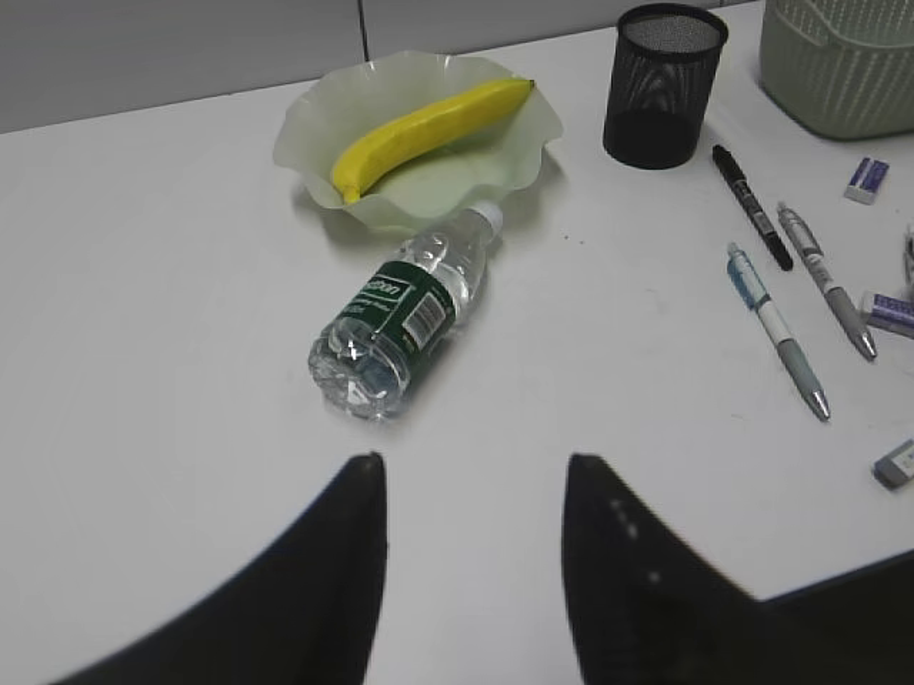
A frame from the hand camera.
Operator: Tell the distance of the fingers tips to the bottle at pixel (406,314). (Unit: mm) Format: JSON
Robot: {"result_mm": 276}
